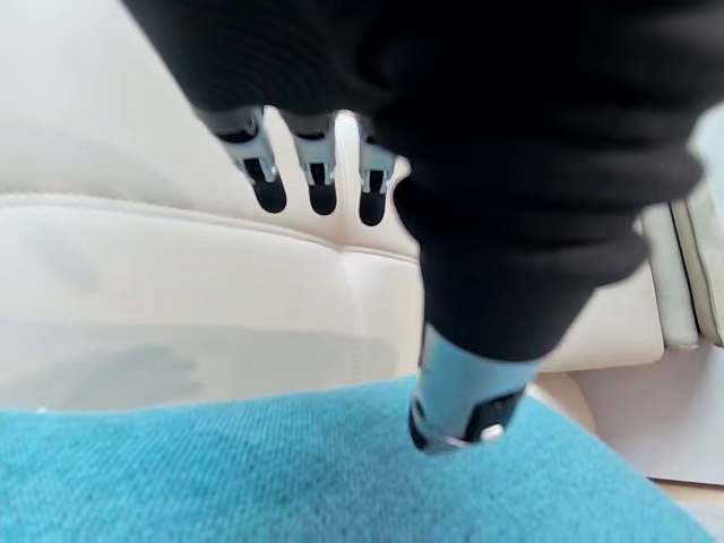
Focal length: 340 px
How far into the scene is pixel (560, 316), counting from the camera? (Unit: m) About 0.065 m.
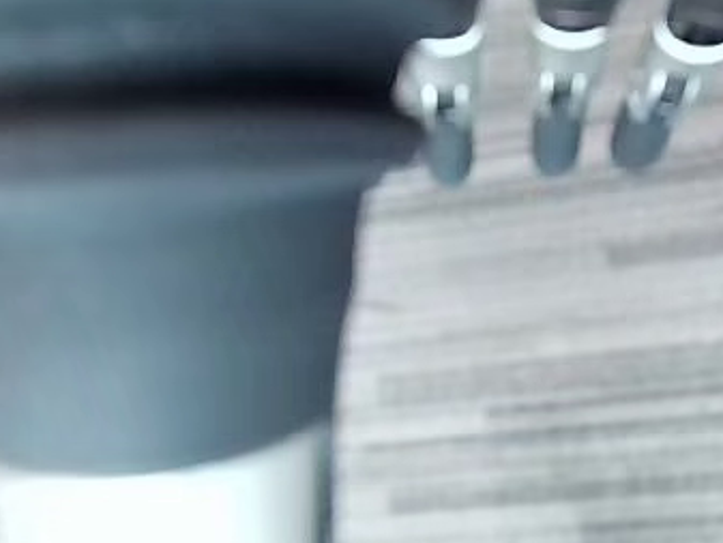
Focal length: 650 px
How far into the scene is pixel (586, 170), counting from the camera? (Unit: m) About 0.575 m.
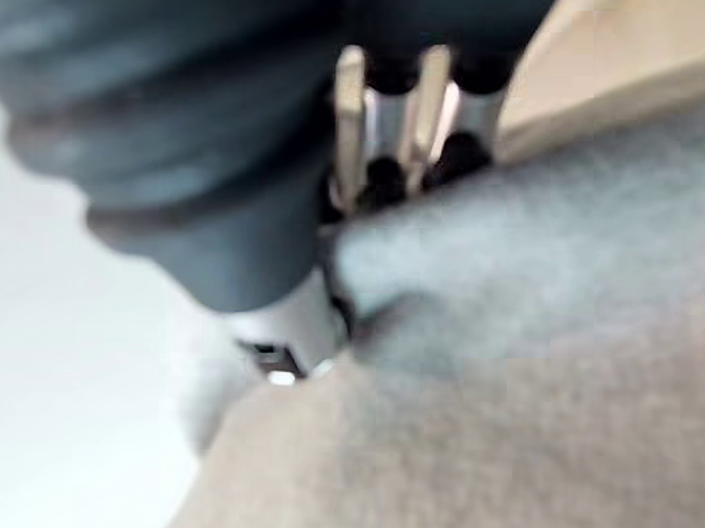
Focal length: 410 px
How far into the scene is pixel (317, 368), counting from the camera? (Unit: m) About 0.094 m.
